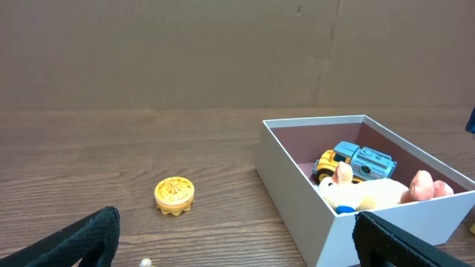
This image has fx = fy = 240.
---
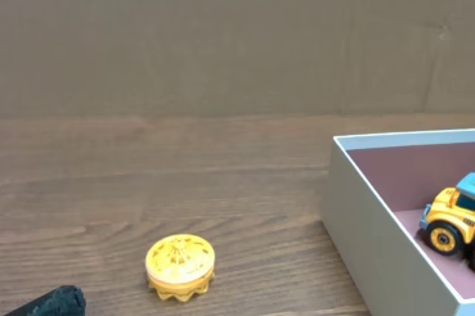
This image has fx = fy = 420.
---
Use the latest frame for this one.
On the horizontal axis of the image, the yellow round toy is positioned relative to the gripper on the left.
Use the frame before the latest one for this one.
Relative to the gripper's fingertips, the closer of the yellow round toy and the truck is the yellow round toy.
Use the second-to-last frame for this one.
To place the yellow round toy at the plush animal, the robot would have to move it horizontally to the right in the image.
